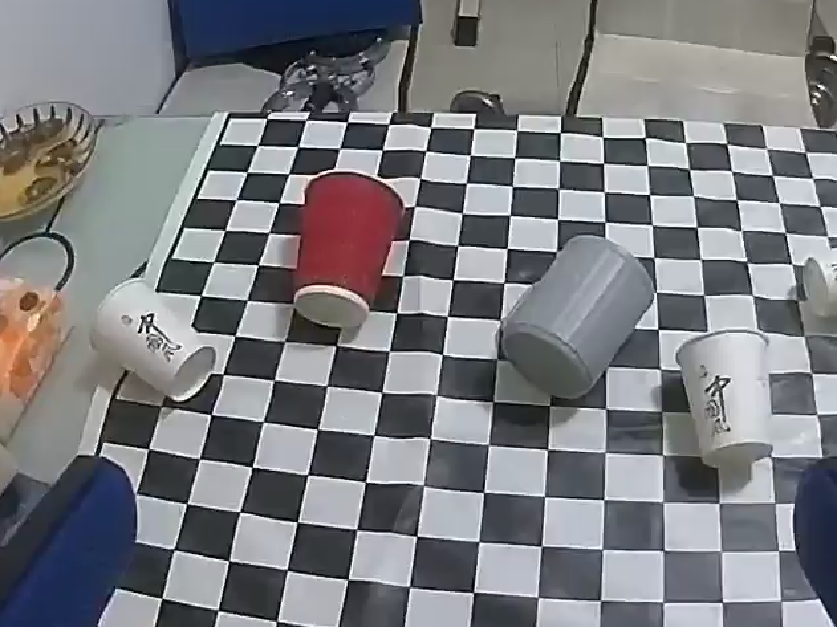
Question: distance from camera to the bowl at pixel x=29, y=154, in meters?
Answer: 0.815 meters

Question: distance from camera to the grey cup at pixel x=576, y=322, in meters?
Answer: 0.584 meters

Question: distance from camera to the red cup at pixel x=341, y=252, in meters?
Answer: 0.648 meters

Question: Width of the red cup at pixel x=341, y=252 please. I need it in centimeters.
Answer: 7.5 centimeters

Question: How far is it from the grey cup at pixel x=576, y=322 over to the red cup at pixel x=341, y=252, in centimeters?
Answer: 19.5 centimeters

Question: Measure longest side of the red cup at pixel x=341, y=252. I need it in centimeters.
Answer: 13.0 centimeters

